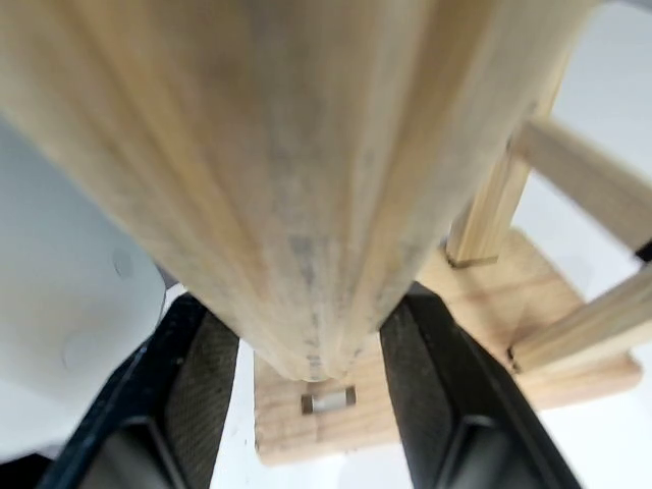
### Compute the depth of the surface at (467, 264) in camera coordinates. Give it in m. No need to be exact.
The estimated depth of the surface at (467, 264) from the camera is 0.24m.

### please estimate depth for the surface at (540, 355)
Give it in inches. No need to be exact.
Seen from the camera, the surface at (540, 355) lies at a depth of 6in.

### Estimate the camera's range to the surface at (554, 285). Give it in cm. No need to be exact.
The surface at (554, 285) lies at roughly 21cm from the camera.

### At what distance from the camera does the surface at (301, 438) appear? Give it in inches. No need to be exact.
The surface at (301, 438) is at a depth of 7in.

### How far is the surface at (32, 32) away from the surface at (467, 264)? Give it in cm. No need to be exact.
The 3D distance between the surface at (32, 32) and the surface at (467, 264) comes to 25cm.

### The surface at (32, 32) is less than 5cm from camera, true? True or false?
True

